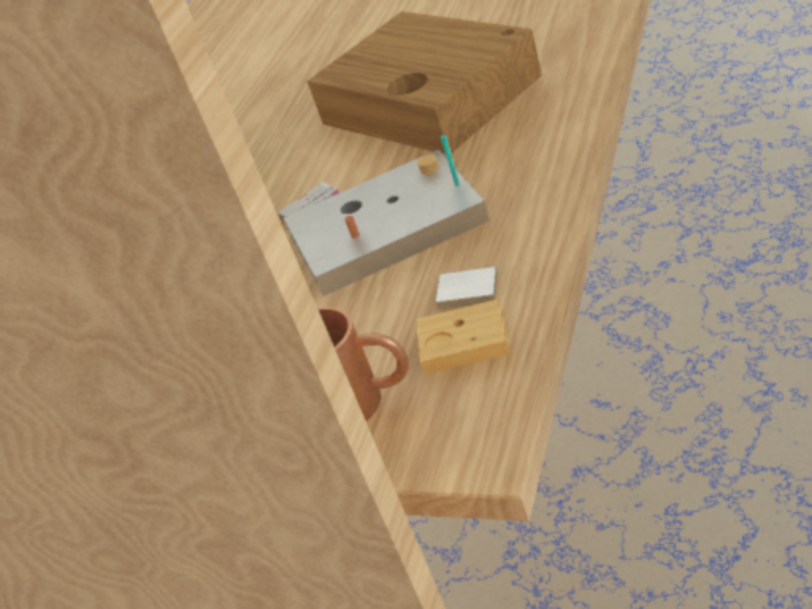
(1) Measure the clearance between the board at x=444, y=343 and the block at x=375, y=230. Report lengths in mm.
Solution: 115
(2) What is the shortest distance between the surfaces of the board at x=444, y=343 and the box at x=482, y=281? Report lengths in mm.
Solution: 17
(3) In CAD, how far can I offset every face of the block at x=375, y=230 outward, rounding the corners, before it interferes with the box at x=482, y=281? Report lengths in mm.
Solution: 59
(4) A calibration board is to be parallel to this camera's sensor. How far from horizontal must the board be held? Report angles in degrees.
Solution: 53
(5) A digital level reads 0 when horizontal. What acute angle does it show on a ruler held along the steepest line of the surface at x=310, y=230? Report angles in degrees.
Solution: 0
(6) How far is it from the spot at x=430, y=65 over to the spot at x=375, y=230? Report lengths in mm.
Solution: 266
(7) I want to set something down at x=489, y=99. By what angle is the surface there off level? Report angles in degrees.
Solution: 90
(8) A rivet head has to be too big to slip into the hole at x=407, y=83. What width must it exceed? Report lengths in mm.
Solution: 49
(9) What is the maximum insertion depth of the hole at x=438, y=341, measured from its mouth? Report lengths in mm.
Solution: 4
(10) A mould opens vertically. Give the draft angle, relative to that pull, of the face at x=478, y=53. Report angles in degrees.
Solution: 90
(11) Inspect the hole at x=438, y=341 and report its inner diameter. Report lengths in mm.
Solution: 26
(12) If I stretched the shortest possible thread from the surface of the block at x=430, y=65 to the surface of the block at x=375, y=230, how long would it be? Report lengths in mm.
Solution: 25
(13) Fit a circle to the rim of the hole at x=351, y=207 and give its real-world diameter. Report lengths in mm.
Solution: 25
